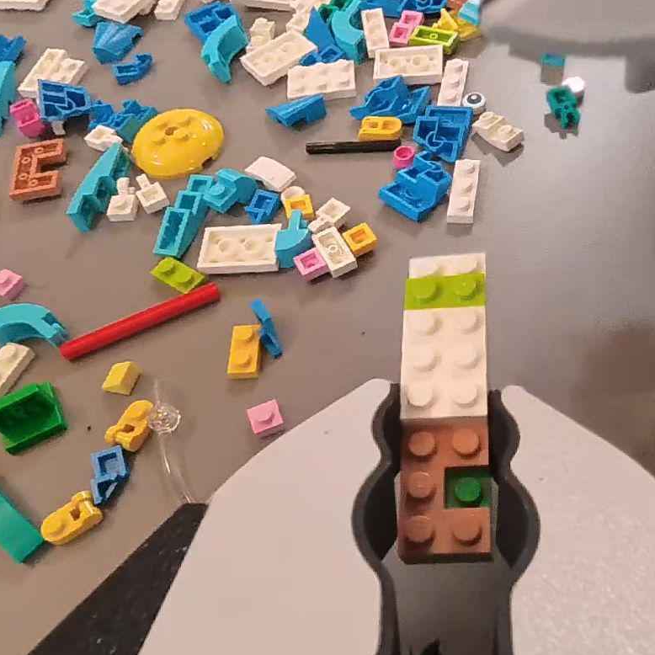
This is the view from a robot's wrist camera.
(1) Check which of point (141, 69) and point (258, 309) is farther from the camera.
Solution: point (141, 69)
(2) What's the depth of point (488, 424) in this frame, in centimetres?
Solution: 11.9 centimetres
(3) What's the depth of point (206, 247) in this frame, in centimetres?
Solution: 22.4 centimetres
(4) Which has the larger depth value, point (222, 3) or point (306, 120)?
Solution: point (222, 3)
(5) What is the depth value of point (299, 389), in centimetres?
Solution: 19.0 centimetres
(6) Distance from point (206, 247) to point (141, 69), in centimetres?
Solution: 9.9 centimetres
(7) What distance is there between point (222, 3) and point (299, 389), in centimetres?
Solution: 19.3 centimetres
